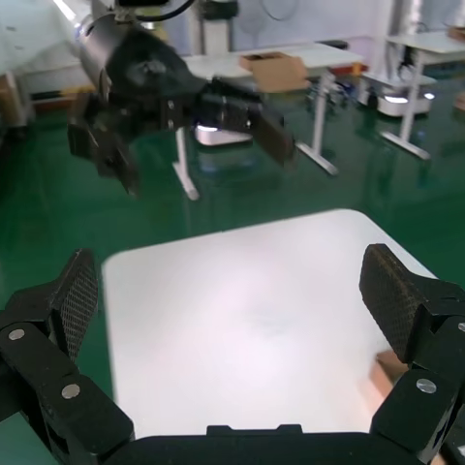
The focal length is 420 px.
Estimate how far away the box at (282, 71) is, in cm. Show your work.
Real size ≈ 29.5 cm
Endpoints: (253, 74), (306, 69)
Size in pixels = √((306 - 253)² + (74 - 69)²) = 53 px
Distance = focal length × real size / size in pixels = 420 × 29.5 / 53 = 233.8 cm
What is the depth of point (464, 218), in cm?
217.6
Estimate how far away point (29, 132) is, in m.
3.60
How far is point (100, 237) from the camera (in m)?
2.19
